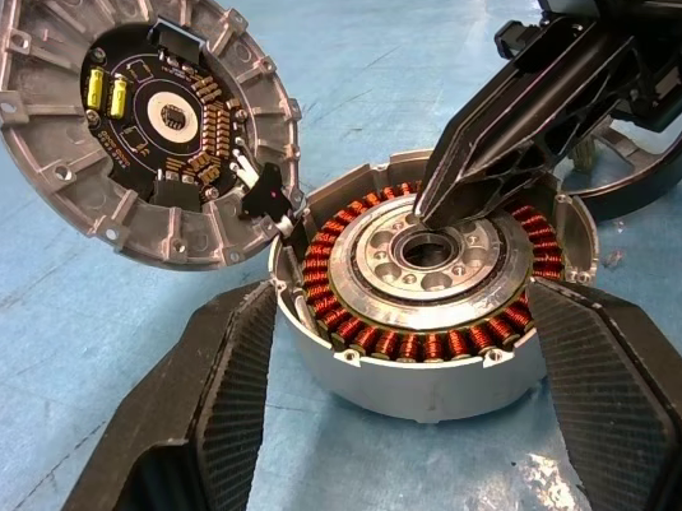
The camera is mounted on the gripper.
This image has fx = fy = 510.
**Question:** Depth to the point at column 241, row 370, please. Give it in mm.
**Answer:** ~80 millimeters

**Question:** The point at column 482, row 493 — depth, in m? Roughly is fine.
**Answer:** ~0.12 meters

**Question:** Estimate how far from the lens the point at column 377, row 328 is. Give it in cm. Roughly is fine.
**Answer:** ~13 centimeters

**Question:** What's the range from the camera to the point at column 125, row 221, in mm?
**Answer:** ~126 millimeters

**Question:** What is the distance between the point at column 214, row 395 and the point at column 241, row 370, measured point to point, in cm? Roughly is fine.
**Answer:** ~1 centimeter

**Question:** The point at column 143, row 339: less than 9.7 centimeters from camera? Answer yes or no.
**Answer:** no

